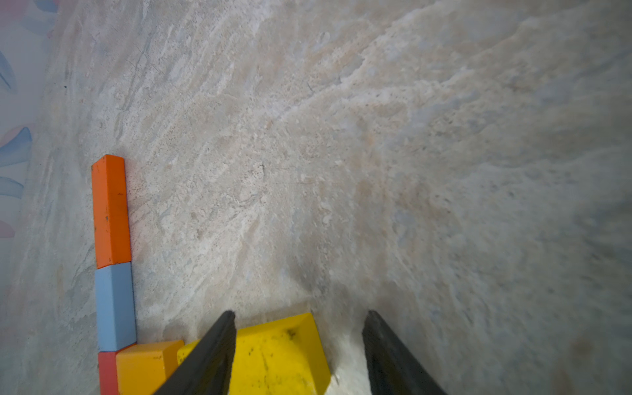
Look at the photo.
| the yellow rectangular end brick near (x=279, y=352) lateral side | left |
